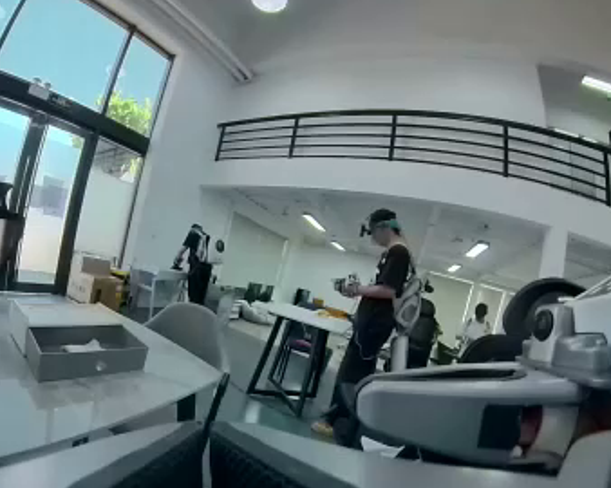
Taking the surface at column 141, row 299 as the reference, the surface at column 239, row 165 is farther away by 1.21 m.
Of the two, the surface at column 84, row 214 and the surface at column 293, row 112, the farther is the surface at column 293, row 112.
Going straight from the surface at column 293, row 112 to the surface at column 141, row 299 covers 3.81 m.
